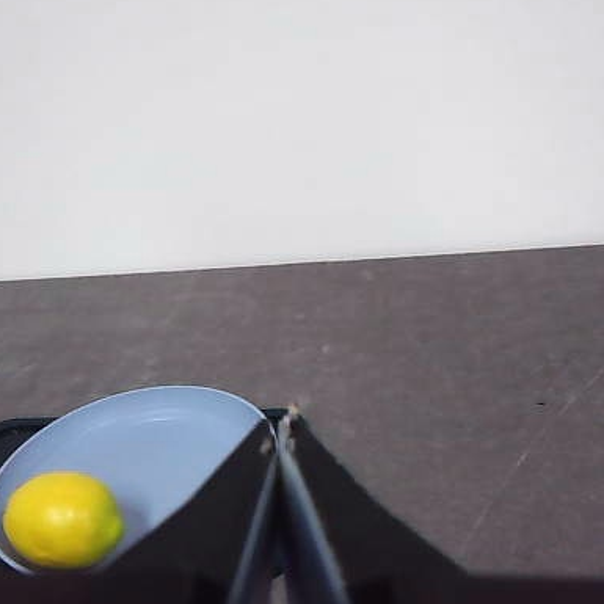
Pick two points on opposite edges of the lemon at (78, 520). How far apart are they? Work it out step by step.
Physical size ≈ 7.0 cm
Opposite edges: (3, 520), (121, 520)
Size in the image = 121 - 3 = 118 px
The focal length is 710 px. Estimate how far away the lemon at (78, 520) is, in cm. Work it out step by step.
Depth = focal length × physical size / size in the image = 710 × 7.0 / 118 = 42.1 cm
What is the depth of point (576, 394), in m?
0.55
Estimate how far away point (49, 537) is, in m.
0.41
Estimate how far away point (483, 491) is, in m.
0.47
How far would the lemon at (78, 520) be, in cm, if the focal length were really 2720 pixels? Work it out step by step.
Depth = focal length × physical size / size in the image = 2720 × 7.0 / 118 = 161.4 cm
